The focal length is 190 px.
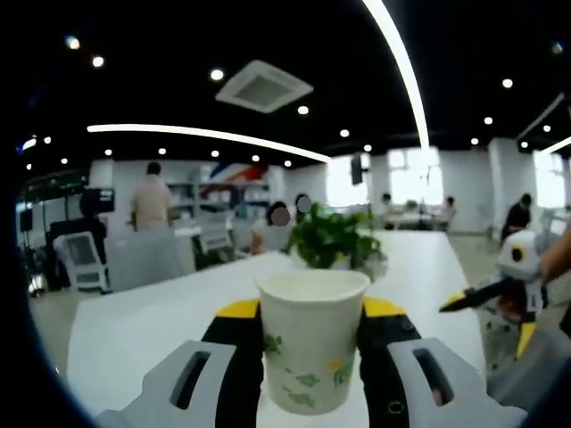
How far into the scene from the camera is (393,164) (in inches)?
195.71

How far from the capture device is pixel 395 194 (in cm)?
497.4

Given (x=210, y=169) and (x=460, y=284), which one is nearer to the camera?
(x=460, y=284)

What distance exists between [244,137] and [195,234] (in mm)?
2403

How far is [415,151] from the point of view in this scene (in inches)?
179.46

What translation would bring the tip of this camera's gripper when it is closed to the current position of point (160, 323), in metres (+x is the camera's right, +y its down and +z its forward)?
(-0.456, 0.278, 0.274)

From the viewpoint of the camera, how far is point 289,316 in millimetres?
79

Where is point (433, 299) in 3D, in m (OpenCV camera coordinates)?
(0.432, 0.271, 0.494)

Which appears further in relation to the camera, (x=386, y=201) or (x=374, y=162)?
(x=374, y=162)

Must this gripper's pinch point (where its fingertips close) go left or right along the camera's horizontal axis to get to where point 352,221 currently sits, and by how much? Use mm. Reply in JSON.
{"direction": "right", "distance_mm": 188}

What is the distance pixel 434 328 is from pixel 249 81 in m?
2.478

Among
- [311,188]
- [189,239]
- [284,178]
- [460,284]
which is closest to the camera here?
[460,284]

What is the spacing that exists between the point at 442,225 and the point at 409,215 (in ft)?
3.461

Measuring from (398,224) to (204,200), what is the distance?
4.768 m

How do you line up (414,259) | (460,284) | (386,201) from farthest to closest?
(386,201) → (414,259) → (460,284)

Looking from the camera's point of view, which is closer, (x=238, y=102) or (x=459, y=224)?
(x=238, y=102)

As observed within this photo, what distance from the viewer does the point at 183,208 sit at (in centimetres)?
423.9

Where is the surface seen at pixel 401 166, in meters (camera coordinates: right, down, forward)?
(2.788, -1.525, 4.836)

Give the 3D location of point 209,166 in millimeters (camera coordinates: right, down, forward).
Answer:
(-2823, -1552, 4919)

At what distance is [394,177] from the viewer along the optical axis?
4.963 meters

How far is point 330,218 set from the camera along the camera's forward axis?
2.503 ft

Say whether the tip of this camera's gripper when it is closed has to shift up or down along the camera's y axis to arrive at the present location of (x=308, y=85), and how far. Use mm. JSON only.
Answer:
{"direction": "up", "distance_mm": 1661}

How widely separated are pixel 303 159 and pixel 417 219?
455.2cm

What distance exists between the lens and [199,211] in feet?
15.086

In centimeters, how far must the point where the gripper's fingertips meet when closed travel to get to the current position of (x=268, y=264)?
96.1

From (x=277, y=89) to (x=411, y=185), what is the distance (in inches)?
172.48

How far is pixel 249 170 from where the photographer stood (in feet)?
19.552
